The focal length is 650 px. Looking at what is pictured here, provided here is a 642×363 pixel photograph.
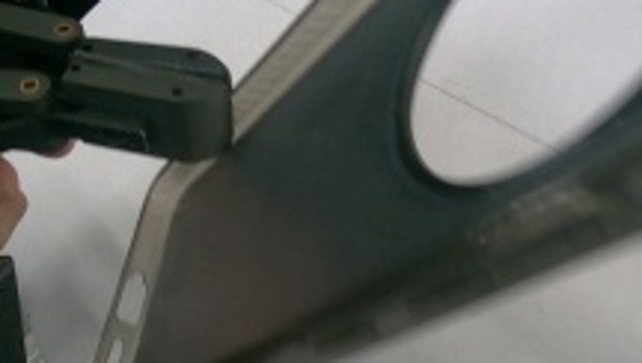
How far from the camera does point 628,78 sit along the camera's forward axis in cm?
22.6

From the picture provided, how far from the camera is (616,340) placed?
17.9 cm

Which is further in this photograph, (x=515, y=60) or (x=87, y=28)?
(x=87, y=28)

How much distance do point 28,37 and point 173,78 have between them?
0.043 meters

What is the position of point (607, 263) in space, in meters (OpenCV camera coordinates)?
(0.083, 0.024, 0.193)

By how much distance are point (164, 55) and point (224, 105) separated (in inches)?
0.80

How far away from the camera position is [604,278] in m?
0.191

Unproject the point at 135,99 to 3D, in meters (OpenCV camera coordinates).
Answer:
(-0.045, -0.020, 0.156)

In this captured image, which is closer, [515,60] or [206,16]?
[515,60]

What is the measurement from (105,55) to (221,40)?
0.647ft

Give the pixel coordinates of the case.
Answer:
(319, 215)

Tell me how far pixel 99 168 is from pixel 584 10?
0.789 ft

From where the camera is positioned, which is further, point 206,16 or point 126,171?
point 206,16

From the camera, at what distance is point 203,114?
15.8cm

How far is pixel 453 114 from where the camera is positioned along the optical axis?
252 mm

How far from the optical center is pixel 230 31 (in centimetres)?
35.7

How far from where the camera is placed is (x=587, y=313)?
0.613 ft

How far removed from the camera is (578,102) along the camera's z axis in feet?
0.753
